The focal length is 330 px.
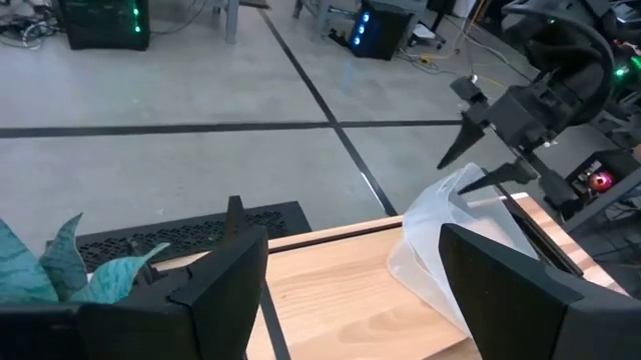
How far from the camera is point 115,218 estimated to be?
137.9 cm

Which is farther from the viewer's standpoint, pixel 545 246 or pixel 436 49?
pixel 436 49

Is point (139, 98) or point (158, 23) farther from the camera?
point (158, 23)

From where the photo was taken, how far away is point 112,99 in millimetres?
1882

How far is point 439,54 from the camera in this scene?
4.18 metres

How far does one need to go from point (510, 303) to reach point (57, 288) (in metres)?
0.35

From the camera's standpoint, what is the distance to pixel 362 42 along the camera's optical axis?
3285 mm

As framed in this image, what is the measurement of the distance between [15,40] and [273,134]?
5.555 ft

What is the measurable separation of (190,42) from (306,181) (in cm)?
163.7

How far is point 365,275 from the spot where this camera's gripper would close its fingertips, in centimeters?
39.5

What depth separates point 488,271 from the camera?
7.9 centimetres

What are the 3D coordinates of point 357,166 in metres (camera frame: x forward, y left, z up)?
(2.110, -0.216, 0.108)

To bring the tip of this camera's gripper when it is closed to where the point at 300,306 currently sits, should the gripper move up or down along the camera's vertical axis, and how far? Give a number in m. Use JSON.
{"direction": "down", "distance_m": 0.142}

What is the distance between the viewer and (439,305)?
0.47 meters

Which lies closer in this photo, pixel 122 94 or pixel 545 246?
pixel 545 246

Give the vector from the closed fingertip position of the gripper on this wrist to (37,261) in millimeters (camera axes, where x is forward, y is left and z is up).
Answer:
(148, 240, -44)

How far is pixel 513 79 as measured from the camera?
4.38 metres

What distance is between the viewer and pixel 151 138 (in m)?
1.76

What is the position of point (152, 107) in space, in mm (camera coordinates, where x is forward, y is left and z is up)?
(1936, 1027, 455)

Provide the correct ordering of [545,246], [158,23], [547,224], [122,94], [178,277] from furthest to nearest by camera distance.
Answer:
1. [158,23]
2. [122,94]
3. [547,224]
4. [545,246]
5. [178,277]

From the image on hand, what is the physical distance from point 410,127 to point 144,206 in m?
2.02

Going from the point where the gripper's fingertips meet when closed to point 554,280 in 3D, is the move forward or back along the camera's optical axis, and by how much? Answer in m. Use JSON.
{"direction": "back", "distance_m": 0.044}

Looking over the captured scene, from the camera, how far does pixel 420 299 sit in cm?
48.1

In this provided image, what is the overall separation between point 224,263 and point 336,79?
9.708ft

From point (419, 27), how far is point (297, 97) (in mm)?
2721

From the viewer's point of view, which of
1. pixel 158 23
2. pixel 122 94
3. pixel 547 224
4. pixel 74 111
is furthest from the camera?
pixel 158 23

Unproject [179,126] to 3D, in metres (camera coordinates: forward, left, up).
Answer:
(1.885, 0.840, 0.331)
